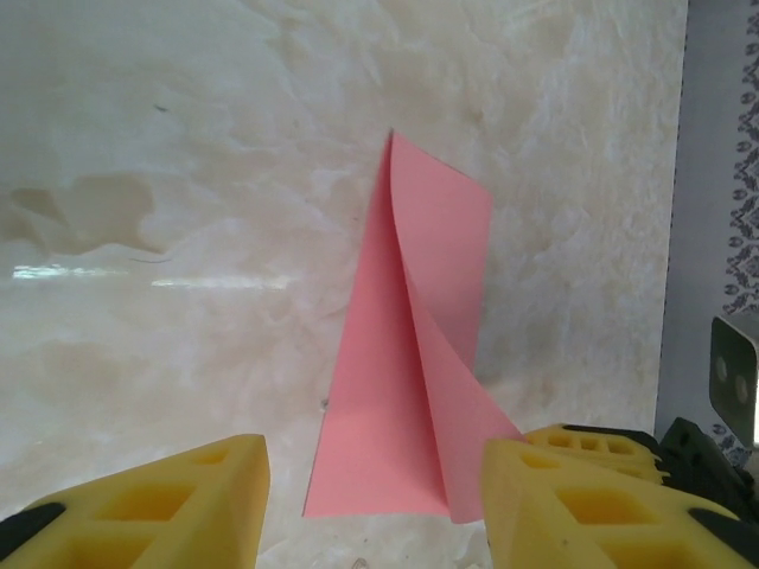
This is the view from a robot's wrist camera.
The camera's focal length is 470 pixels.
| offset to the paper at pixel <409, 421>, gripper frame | 0.8in right, 4.4in down and 5.3in forward |
